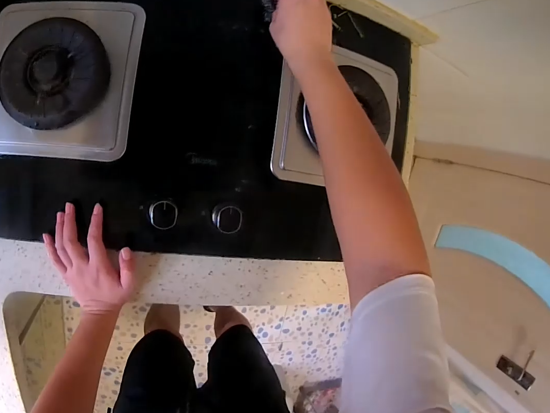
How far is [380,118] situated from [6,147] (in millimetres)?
577

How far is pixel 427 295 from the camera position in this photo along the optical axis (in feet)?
0.806

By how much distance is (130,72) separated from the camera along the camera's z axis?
378mm

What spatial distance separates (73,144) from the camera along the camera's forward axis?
0.360 metres

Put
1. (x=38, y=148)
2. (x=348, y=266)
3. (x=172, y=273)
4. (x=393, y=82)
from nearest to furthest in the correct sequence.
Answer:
(x=348, y=266), (x=38, y=148), (x=172, y=273), (x=393, y=82)

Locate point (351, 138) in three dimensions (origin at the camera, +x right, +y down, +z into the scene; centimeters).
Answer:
(8.0, -6.8, 31.6)

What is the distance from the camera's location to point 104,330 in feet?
1.236

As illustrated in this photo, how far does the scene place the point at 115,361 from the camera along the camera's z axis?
4.063 feet

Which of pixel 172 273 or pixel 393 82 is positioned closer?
pixel 172 273

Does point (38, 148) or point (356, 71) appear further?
point (356, 71)

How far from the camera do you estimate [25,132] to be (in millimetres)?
328

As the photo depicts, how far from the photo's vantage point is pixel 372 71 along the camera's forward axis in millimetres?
519

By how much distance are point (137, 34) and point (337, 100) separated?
28.3 cm

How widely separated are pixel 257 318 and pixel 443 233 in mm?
958

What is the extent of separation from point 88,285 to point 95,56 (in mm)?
315

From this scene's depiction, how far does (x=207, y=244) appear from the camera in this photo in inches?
33.79

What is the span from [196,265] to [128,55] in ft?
1.082

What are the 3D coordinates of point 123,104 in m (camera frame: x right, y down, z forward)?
(-0.200, -0.142, 0.383)

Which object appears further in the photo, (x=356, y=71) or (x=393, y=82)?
(x=393, y=82)

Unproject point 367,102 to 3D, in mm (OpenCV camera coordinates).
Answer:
(157, -167, 490)

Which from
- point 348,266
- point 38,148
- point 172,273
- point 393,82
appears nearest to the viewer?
point 348,266

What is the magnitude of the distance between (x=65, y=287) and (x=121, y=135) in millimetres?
256

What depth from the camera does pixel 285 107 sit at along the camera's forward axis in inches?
18.44
